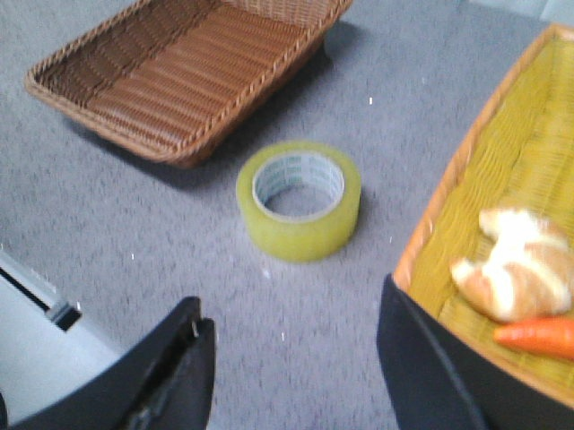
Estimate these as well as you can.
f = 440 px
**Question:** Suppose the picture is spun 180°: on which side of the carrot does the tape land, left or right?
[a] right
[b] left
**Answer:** [a]

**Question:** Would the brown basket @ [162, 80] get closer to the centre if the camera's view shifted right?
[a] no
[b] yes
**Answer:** [a]

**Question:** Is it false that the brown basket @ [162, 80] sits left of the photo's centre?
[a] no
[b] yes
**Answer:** [a]

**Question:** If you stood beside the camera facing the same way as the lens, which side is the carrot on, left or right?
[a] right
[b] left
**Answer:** [a]

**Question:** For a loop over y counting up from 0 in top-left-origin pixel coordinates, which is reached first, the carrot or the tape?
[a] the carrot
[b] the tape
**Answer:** [b]

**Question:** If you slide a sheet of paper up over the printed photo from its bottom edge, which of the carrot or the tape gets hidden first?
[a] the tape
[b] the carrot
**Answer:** [b]

